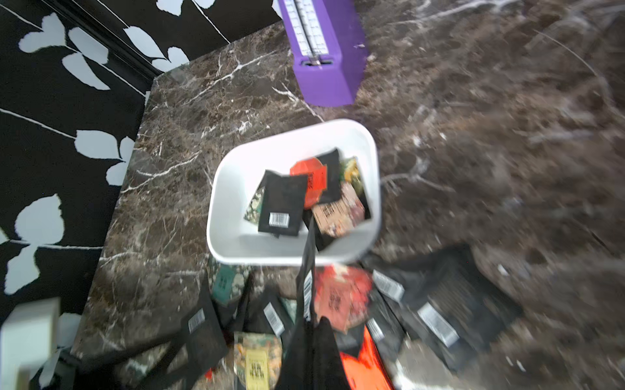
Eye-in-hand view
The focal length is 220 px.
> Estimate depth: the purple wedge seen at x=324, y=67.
0.305 meters.
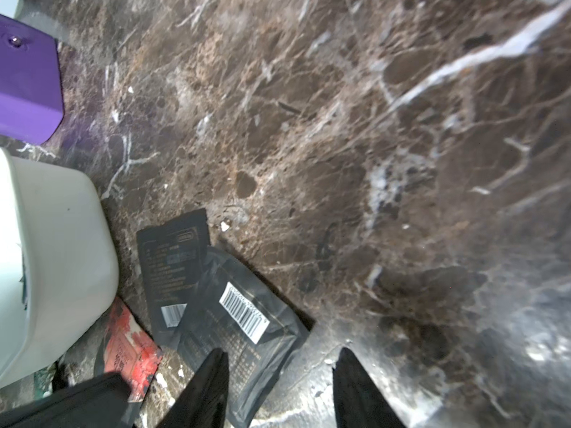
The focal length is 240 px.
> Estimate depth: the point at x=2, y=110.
0.246 meters.
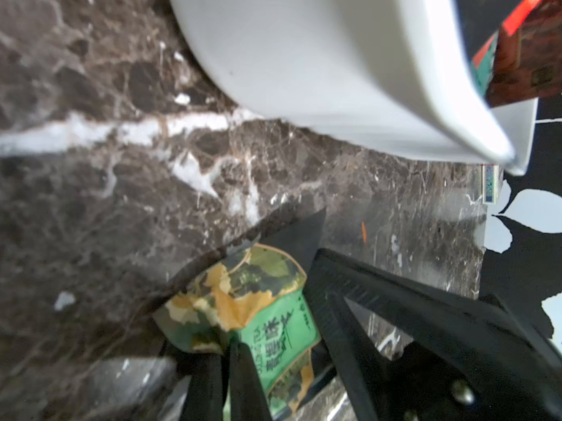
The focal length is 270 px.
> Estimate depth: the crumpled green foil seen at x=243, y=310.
0.089 meters.
